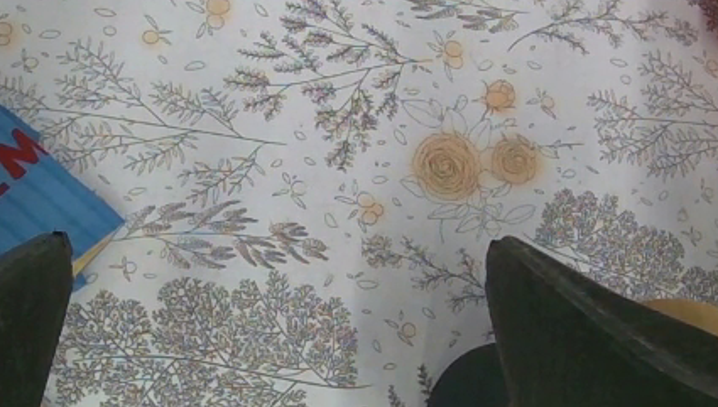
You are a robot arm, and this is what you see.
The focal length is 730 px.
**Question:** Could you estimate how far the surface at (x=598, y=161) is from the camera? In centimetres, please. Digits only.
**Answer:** 43.7

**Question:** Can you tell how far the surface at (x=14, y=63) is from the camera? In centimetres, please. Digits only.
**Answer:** 36.6

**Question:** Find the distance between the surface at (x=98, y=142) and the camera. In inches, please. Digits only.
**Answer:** 14.5

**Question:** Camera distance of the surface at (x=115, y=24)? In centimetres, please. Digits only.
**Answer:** 38.3

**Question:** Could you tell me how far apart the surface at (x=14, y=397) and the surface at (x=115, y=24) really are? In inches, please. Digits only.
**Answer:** 12.1

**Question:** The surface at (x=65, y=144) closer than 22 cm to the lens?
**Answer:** No.

